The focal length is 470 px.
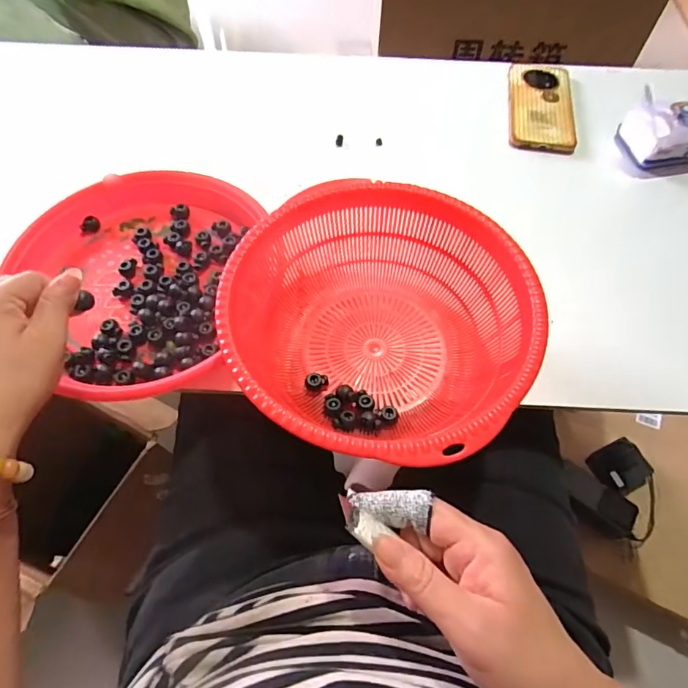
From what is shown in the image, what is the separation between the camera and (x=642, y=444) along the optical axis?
33.03 inches

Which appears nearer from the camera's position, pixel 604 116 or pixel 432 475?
pixel 432 475

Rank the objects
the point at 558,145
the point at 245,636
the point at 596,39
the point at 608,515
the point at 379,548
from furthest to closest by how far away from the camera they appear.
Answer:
the point at 596,39, the point at 608,515, the point at 558,145, the point at 245,636, the point at 379,548

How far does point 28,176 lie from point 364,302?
55.9 centimetres

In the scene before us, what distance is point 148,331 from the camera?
417 mm

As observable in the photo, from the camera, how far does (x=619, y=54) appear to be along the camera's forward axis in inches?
41.43

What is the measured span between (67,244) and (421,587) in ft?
1.49

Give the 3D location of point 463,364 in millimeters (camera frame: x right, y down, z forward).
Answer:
(104, 18, 414)

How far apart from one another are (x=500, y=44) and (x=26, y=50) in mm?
936

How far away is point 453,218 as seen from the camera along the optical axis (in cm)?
39.1

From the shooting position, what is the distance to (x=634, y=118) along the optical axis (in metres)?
0.55

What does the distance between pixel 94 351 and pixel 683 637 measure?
915 millimetres

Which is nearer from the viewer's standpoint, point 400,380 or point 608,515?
point 400,380

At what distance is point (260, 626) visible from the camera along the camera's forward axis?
0.28 metres

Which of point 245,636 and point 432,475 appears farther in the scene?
point 432,475

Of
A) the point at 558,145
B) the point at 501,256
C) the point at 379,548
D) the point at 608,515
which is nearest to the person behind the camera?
the point at 379,548

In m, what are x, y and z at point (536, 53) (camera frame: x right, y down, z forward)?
(0.434, -0.655, 1.071)

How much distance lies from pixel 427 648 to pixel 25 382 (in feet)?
0.89

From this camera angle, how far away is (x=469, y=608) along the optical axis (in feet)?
0.71

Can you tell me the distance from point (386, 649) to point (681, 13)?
2098mm

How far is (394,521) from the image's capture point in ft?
0.85

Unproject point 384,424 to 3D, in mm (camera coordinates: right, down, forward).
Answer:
(32, 64, 376)

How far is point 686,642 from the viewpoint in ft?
2.37
